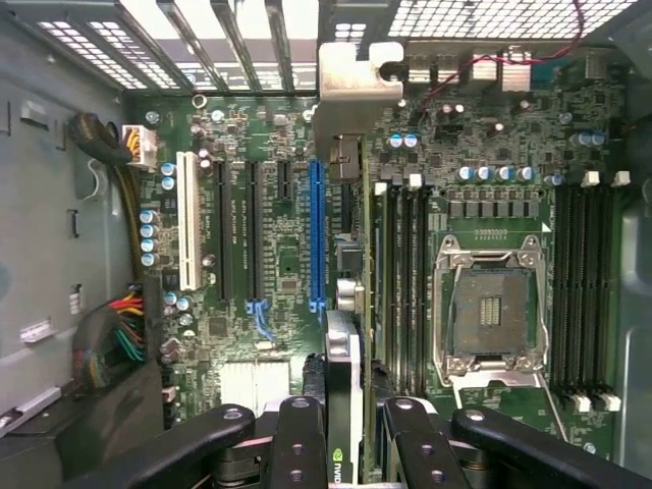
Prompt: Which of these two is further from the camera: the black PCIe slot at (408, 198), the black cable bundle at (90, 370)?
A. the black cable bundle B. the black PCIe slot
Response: B.

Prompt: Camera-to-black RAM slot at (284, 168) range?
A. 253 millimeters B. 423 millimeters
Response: A.

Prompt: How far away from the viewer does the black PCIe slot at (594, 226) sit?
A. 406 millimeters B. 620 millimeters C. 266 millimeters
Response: C.

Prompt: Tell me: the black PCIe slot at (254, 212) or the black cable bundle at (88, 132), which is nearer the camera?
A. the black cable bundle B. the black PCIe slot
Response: A.

